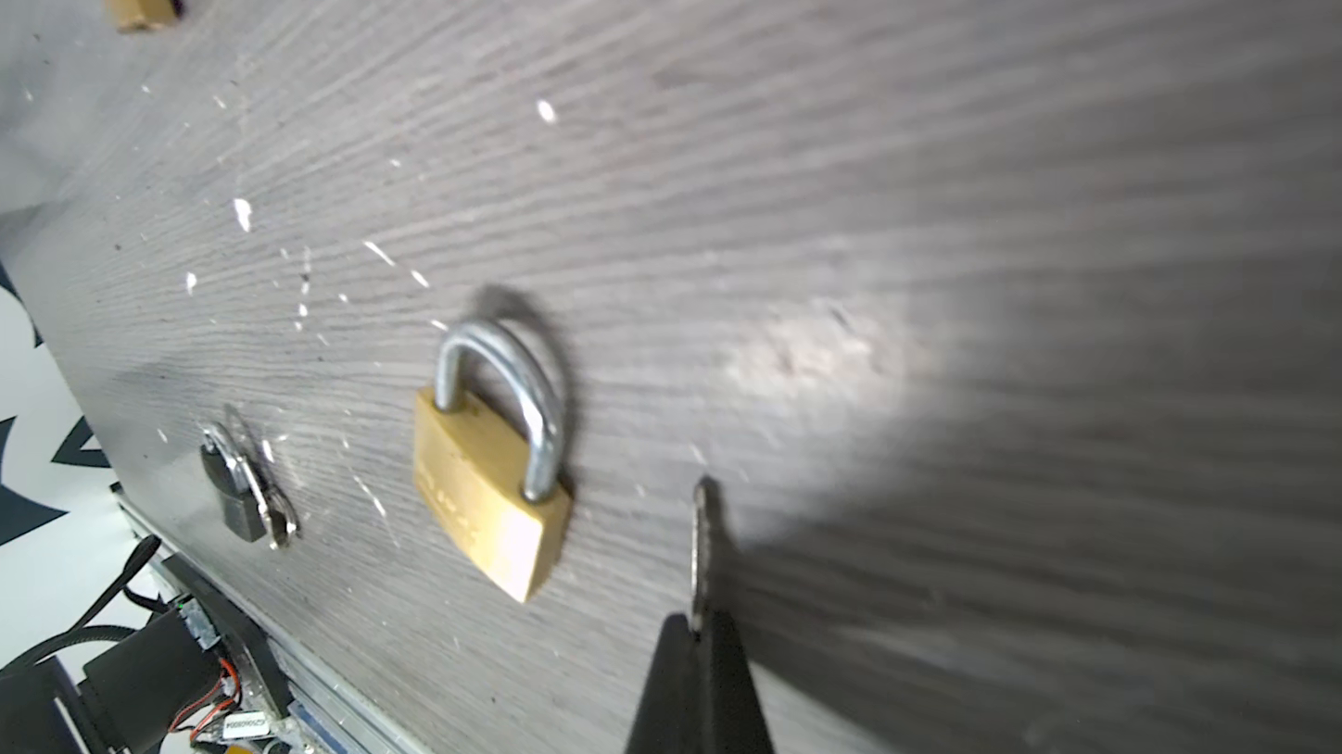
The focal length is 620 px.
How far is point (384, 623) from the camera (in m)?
0.212
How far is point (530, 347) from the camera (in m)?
0.104
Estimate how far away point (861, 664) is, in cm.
8.3
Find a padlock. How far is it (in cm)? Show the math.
Location: (488, 477)
Edges: (475, 319), (503, 589)
Apparent span = sqrt((503 - 475)^2 + (589 - 319)^2) = 271 px
True span: about 5.1 cm
Depth = focal length * true span / apparent span = 620 * 5.1 / 271 = 11.7 cm
